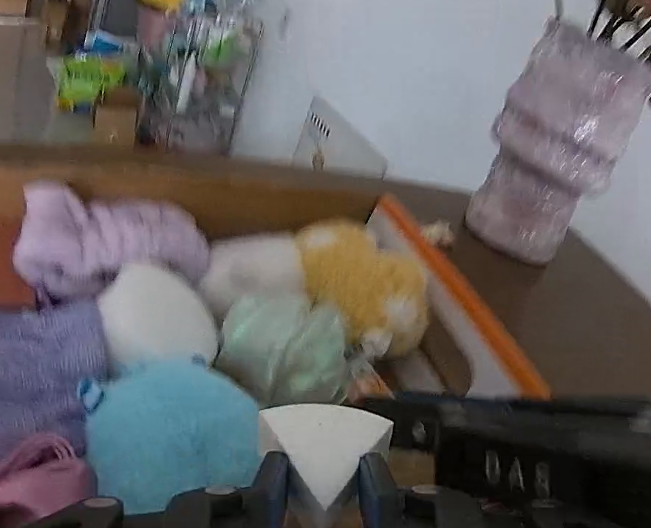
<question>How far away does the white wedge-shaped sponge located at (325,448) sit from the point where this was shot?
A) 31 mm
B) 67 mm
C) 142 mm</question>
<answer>C</answer>
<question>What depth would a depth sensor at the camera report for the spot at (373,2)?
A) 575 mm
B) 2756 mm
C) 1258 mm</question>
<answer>C</answer>
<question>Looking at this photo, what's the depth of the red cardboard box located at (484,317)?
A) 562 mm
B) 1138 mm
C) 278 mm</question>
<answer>C</answer>
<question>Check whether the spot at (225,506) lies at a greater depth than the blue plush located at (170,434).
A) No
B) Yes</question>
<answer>A</answer>
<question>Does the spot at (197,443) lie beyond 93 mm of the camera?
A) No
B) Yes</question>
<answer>B</answer>
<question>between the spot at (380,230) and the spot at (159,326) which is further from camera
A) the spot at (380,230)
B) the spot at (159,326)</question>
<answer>A</answer>
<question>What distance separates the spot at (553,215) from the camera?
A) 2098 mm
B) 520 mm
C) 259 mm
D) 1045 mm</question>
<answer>B</answer>
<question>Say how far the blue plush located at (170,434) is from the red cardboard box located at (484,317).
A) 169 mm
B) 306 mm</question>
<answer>A</answer>
